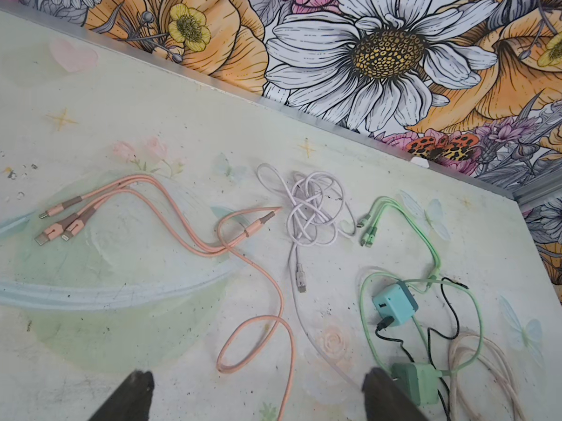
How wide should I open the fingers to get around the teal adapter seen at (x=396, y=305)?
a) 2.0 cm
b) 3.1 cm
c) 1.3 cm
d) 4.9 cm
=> d
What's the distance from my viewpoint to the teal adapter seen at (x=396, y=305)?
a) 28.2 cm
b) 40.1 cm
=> b
